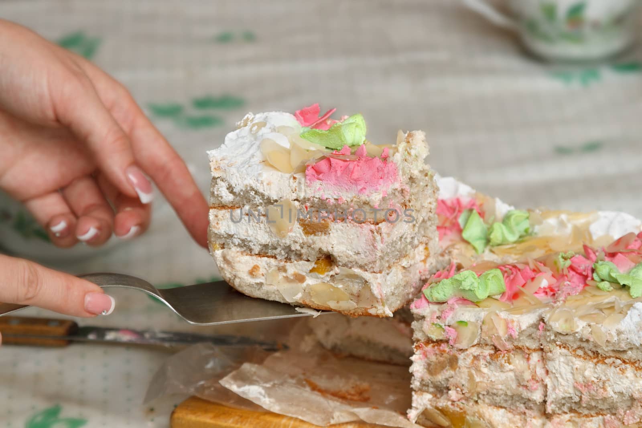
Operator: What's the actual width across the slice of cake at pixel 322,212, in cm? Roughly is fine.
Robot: ~8 cm
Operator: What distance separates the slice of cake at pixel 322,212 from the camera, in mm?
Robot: ~387 mm
